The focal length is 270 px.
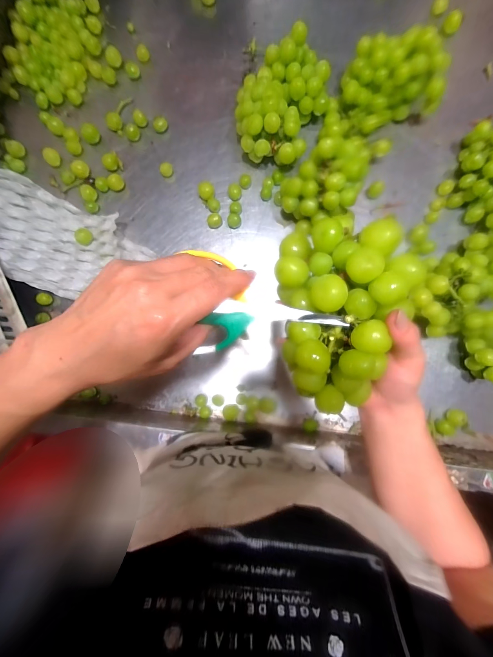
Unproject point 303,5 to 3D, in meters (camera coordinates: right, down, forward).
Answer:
(0.113, -0.636, 0.534)

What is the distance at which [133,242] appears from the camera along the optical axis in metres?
0.502

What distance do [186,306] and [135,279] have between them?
0.035 metres

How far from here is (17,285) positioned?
1.423 ft

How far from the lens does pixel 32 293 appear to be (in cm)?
44.5

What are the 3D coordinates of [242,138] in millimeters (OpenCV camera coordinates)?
(-7, -324, 465)

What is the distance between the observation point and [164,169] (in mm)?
501

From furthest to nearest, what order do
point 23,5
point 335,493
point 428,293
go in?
point 23,5, point 428,293, point 335,493

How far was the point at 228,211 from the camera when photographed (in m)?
0.500

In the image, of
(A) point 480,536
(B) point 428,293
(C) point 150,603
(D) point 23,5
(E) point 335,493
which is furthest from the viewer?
(D) point 23,5

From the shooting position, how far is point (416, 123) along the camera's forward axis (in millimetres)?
519

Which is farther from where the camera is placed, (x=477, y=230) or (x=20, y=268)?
(x=477, y=230)

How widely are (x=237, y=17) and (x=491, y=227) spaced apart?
625mm

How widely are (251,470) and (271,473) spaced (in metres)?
0.017

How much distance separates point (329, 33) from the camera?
1.831 ft

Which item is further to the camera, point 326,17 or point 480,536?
point 326,17

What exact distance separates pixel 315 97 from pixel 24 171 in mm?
551

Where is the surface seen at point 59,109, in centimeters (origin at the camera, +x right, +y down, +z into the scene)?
(-35.4, -41.5, 51.8)

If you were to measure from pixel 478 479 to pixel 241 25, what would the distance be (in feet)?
2.907

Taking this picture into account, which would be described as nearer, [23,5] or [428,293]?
[428,293]

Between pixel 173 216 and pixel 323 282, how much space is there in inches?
15.78

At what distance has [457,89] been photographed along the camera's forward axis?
0.524 metres

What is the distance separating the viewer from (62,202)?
18.99 inches
